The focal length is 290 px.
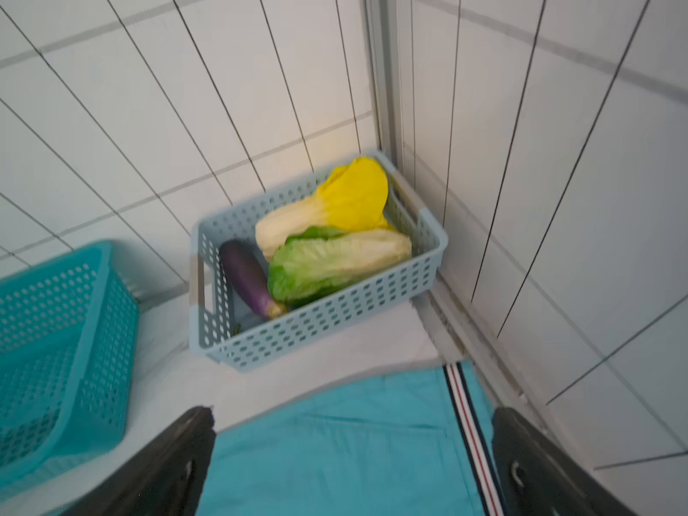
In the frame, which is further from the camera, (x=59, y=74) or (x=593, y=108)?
(x=59, y=74)

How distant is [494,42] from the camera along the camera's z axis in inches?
8.75

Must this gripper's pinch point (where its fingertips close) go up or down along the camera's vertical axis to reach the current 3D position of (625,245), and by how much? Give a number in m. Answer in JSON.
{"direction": "up", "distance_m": 0.058}

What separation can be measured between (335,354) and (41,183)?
0.390 metres

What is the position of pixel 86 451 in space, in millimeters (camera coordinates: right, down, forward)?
(-269, 189, 312)

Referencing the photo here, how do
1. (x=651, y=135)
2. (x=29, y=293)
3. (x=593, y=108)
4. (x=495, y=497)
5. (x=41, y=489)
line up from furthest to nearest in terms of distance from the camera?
1. (x=29, y=293)
2. (x=41, y=489)
3. (x=495, y=497)
4. (x=593, y=108)
5. (x=651, y=135)

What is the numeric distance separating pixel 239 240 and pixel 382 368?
27.7 centimetres

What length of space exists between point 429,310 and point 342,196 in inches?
7.17

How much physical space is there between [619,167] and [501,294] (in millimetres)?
178

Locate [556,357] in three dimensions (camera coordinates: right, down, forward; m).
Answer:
(0.206, 0.090, 0.272)

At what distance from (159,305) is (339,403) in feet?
1.130

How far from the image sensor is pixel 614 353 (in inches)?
8.37

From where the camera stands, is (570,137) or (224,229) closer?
(570,137)

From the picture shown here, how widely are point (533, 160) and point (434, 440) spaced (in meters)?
0.256

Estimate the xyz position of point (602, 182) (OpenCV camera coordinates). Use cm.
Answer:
(16.6, -4.5, 17.9)

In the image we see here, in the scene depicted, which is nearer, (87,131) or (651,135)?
(651,135)

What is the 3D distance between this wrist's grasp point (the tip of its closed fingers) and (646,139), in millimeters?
201

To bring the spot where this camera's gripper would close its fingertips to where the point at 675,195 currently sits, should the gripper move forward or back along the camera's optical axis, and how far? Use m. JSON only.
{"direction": "forward", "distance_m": 0.050}

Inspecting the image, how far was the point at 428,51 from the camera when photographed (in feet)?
0.989

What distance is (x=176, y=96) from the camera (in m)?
0.330

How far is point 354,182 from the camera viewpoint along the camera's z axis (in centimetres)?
38.0

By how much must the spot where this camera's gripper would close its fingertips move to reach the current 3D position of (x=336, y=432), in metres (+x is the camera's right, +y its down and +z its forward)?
(-0.012, 0.121, 0.210)

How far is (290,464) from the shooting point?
0.290m

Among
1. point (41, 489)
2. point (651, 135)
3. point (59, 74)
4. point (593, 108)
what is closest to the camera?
point (651, 135)

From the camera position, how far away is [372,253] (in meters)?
0.342

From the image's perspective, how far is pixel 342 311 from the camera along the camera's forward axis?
0.320 metres

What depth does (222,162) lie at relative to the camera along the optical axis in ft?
1.279
